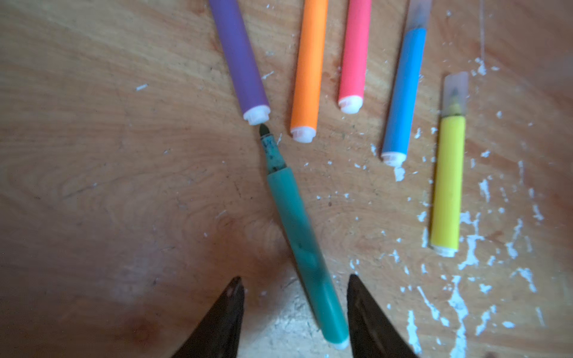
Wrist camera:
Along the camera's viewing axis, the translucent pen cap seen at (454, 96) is 162 mm out.
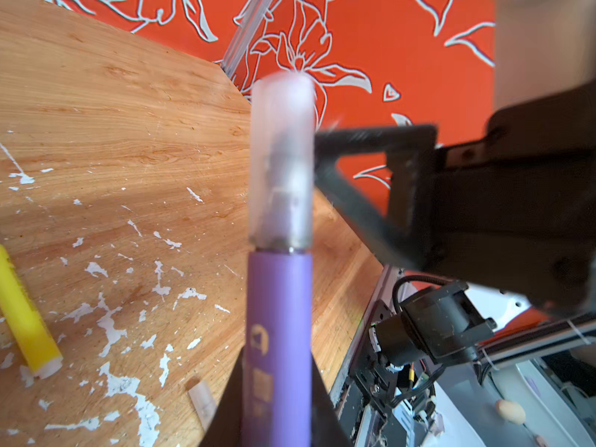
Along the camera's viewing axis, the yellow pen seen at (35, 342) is 167 mm out.
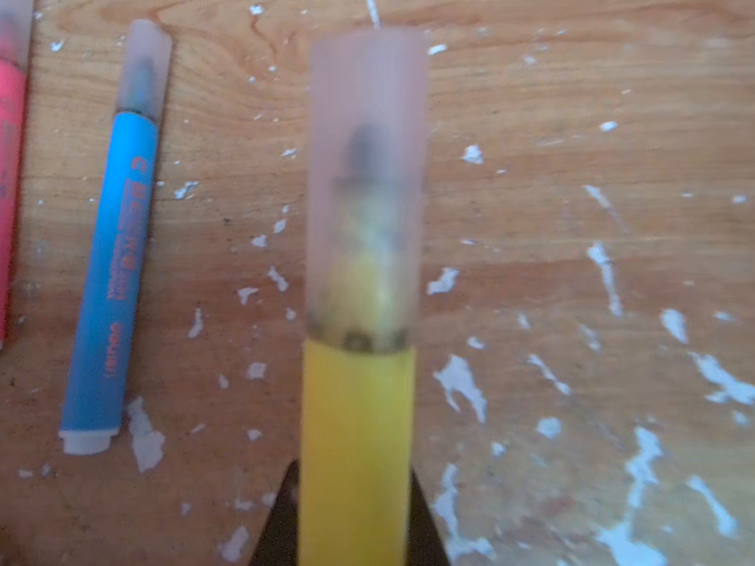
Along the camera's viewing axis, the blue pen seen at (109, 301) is 133 mm out.
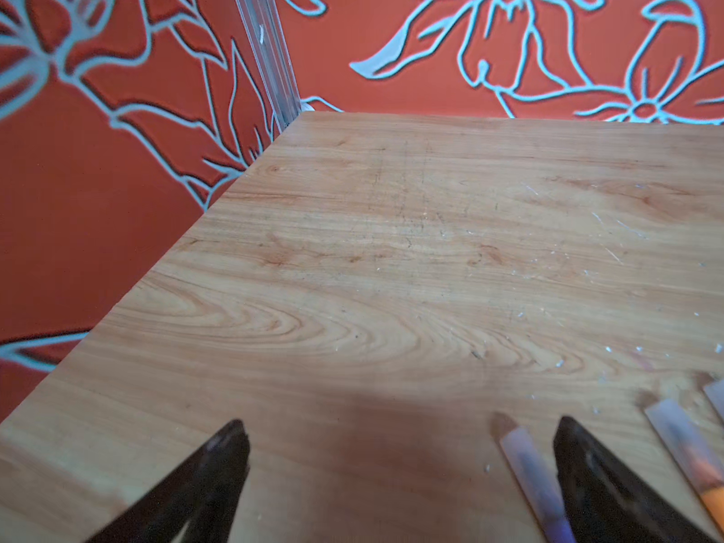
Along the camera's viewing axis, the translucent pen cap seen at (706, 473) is 139 mm out.
